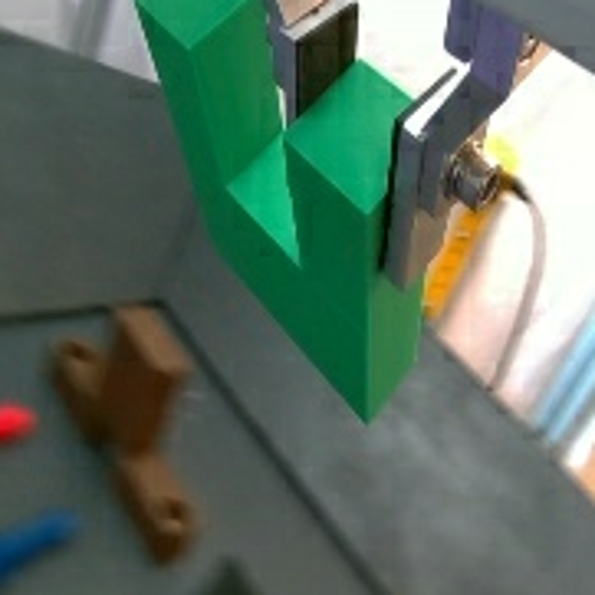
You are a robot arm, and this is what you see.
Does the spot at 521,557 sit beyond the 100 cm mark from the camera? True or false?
False.
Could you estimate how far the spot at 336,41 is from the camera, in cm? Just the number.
13.6
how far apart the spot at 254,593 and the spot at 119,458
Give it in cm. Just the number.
13.4
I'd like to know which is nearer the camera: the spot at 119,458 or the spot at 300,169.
spot at 300,169
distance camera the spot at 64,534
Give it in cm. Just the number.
36.6
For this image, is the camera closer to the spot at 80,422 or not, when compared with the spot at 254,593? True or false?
False.
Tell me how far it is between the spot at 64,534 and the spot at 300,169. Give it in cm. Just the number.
32.1
